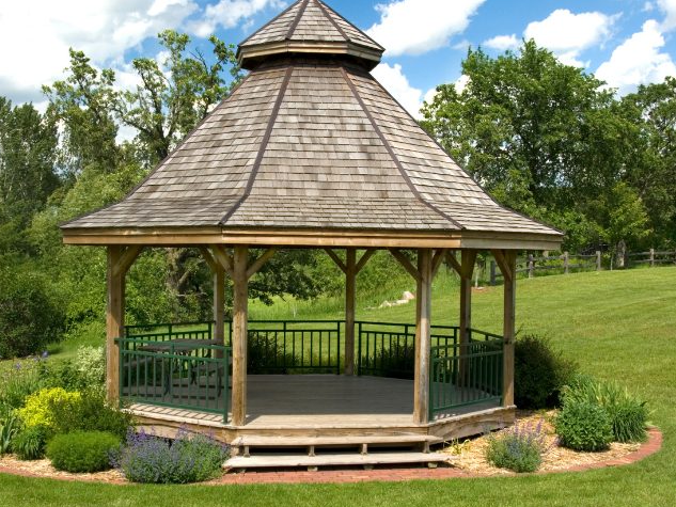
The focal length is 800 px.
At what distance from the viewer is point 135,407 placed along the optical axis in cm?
1208

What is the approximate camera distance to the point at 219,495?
9.23 meters

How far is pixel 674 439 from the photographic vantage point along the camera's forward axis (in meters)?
12.3

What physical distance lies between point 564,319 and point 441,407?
14783mm

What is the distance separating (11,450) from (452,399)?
6.63 metres

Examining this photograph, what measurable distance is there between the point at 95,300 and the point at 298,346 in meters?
6.87

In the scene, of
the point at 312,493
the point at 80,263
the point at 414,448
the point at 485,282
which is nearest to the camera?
the point at 312,493

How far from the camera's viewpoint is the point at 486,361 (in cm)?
1313

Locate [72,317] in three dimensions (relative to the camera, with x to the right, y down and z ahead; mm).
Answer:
(-8639, 2080, 25751)

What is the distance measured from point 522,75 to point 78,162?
40909 millimetres

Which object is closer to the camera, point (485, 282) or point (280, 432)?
point (280, 432)

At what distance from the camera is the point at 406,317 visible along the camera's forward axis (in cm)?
2797

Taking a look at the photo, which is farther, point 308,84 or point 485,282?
point 485,282

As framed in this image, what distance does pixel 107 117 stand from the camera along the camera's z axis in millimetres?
26594

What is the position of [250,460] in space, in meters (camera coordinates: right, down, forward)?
(-1.16, 2.75, 10.58)

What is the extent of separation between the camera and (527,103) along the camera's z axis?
1718 inches

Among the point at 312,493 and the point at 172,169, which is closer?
the point at 312,493

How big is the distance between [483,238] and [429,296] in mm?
1093

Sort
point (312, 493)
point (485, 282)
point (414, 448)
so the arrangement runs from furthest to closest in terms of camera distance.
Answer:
point (485, 282)
point (414, 448)
point (312, 493)

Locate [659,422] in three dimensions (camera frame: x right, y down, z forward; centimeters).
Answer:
(532, 279, 1345)

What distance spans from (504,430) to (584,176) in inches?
1444

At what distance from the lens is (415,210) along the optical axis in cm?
1130

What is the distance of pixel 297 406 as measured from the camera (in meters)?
12.7
